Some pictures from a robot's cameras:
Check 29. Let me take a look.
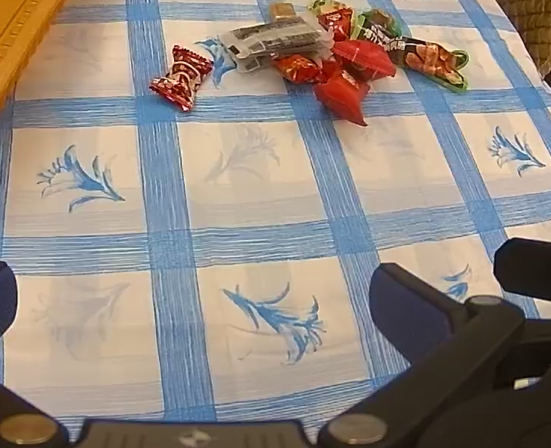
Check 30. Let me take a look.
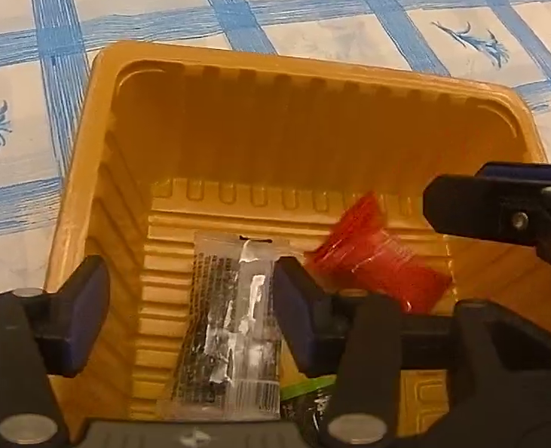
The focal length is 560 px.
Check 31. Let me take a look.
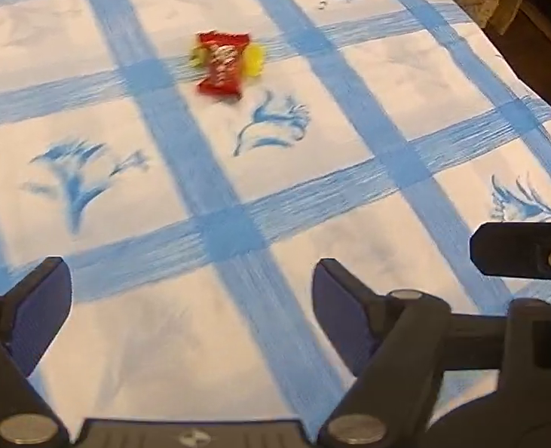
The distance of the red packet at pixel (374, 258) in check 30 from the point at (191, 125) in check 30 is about 10.3 centimeters.
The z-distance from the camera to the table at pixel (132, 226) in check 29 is 34.4 centimeters.
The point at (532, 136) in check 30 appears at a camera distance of 25.6 centimeters.
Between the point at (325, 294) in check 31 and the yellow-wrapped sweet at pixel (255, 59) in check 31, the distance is 23.9 centimeters.
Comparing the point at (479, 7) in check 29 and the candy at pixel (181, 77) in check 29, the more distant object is the point at (479, 7) in check 29.
